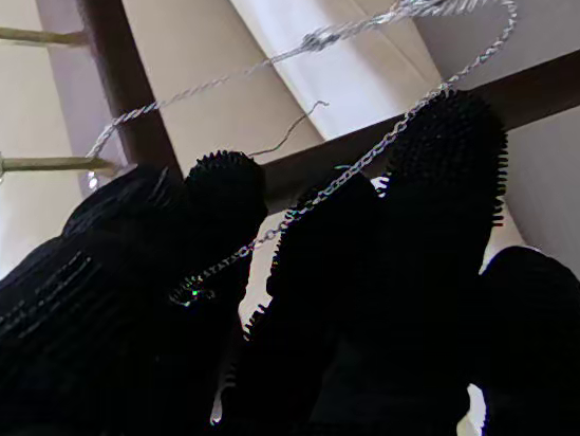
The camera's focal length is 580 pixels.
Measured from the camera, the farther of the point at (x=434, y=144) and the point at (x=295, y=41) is the point at (x=295, y=41).
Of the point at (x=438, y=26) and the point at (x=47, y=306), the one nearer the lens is the point at (x=47, y=306).
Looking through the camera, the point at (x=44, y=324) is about 80 mm away.
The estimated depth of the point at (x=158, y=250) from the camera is 98 mm.
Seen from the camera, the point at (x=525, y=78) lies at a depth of 163 mm.
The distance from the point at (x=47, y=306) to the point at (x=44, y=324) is 3 mm.
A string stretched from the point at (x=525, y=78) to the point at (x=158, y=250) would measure 115 mm.
